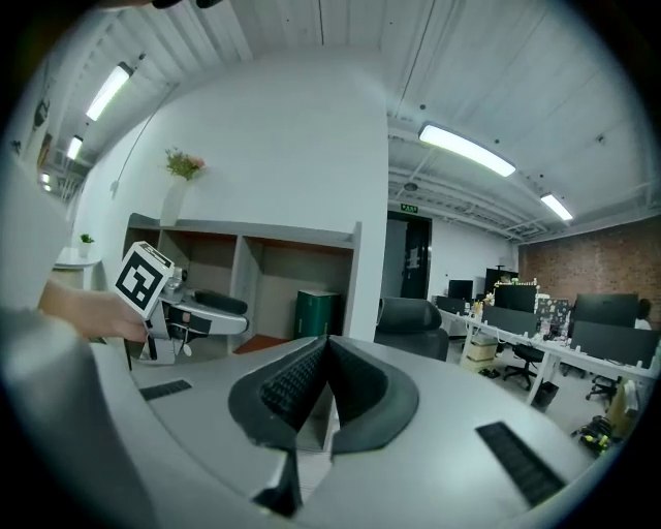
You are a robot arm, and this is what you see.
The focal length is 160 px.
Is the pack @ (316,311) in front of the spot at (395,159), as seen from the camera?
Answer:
yes
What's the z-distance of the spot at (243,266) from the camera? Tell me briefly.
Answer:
That's 13.4 in.
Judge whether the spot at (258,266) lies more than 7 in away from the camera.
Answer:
yes
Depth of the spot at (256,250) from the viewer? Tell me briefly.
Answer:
Looks like 15.6 in.
